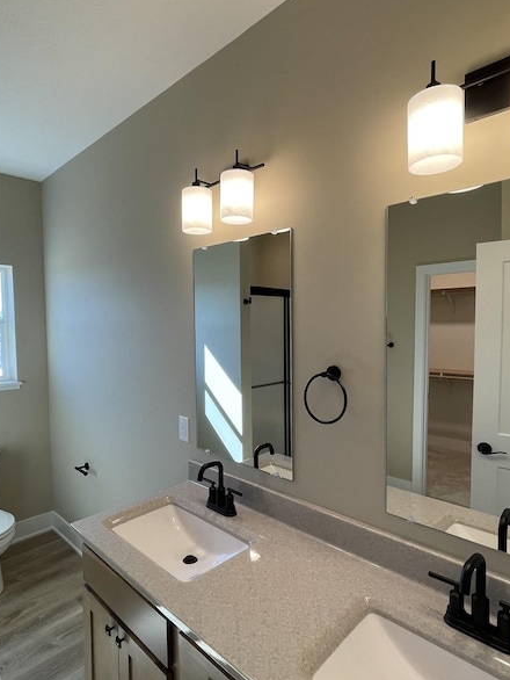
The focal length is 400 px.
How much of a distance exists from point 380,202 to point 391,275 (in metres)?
0.22

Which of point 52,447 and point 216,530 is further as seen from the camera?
point 52,447

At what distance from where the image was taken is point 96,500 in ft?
8.35

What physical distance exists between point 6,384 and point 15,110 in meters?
1.83

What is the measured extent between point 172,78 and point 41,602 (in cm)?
293

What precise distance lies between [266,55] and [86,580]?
2.02 m

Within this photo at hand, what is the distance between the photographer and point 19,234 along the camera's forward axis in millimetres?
2903

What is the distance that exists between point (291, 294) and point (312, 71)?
73cm

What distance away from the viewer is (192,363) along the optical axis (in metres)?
1.83

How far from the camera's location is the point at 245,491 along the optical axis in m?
1.57

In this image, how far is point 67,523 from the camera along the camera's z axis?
2.88m

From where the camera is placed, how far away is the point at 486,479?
1041mm

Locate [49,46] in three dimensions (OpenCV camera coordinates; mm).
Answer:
(-828, -1172, 1571)

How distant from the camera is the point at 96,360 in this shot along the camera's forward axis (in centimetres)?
248

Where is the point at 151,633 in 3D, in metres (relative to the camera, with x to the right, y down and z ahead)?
(-0.29, 0.82, 1.10)

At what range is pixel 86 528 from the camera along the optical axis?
1392 mm

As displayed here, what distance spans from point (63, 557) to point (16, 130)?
9.08 feet

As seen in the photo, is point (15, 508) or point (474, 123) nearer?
point (474, 123)

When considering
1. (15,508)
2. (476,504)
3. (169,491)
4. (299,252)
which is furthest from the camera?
(15,508)

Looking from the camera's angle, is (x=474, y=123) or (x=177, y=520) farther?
(x=177, y=520)

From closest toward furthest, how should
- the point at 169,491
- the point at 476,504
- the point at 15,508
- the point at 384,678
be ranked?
the point at 384,678
the point at 476,504
the point at 169,491
the point at 15,508

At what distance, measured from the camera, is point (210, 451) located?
1.76 metres

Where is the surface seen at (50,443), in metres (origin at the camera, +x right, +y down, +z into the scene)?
(-1.62, 0.82, 3.08)
